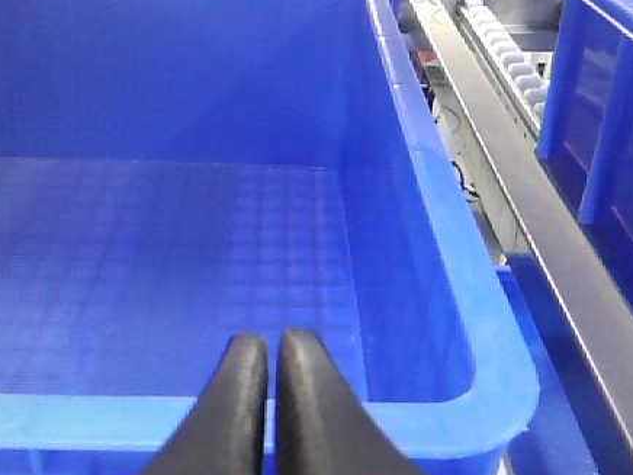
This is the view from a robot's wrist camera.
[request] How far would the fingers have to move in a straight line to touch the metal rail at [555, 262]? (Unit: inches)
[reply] 13.0
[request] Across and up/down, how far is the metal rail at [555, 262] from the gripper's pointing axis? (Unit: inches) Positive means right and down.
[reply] 6.4, 4.4
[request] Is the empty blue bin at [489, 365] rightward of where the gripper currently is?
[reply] Yes.
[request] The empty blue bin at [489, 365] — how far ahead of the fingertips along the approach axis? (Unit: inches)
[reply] 2.2
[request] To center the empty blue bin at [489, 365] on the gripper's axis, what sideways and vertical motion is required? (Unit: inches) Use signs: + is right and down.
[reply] 2.2, 1.4
